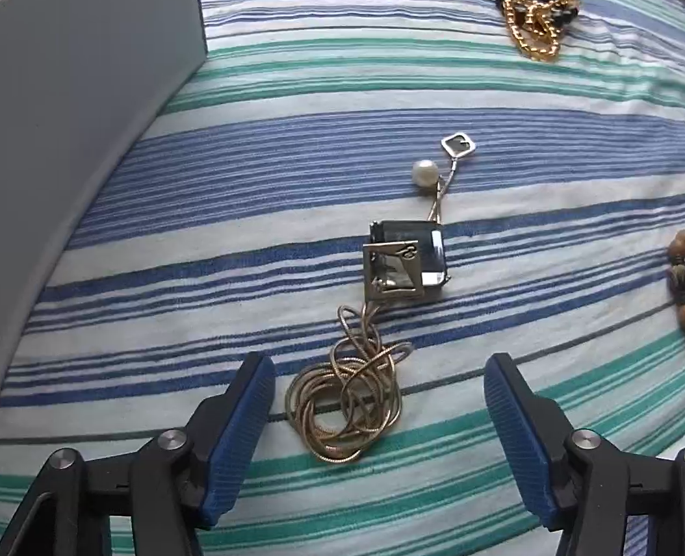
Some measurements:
> Estimate how far from the lens the spot at pixel column 85, row 205 is. [mm]
141 millimetres
> What's the distance to the spot at pixel column 331, row 551 from the camera position (mm)?
103 millimetres
> Compute the depth of the spot at pixel column 400, row 355 in camera coordinates. [mm]
130 millimetres
> camera to the spot at pixel column 405, row 401 distance pls
[mm]
124 millimetres
